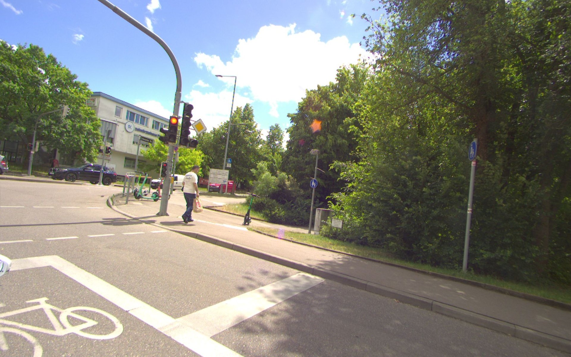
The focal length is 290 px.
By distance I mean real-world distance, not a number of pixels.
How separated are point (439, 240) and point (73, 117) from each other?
1391 inches

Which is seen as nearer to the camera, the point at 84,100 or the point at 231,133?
the point at 231,133

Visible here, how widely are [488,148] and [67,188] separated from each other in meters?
18.9

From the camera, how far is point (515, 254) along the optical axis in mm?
6900

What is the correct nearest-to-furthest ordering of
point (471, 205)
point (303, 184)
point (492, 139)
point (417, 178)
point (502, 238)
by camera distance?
point (471, 205) < point (502, 238) < point (417, 178) < point (492, 139) < point (303, 184)

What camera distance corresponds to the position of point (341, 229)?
40.1 feet

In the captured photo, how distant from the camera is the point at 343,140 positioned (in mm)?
21635

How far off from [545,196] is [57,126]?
35.2m

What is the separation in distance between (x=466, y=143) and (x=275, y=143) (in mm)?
28692

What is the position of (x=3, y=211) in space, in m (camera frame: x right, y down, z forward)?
(-7.05, 0.61, 7.31)

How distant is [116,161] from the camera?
137 ft

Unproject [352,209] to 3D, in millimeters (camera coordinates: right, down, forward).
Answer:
(2982, 1010, 13295)

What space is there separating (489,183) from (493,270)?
209 centimetres

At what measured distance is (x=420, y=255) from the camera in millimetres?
7598

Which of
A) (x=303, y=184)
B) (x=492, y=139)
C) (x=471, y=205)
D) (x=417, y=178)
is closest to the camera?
(x=471, y=205)

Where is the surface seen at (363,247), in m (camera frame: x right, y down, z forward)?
(2.67, 2.03, 10.22)

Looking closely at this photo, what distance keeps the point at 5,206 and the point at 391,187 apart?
1042cm

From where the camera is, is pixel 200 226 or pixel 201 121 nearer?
pixel 200 226

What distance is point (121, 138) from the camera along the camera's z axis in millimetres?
40900

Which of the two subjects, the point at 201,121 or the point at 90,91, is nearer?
the point at 201,121

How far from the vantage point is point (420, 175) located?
26.3ft

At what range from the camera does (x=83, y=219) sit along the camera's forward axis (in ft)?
25.1

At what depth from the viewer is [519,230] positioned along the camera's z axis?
6986mm
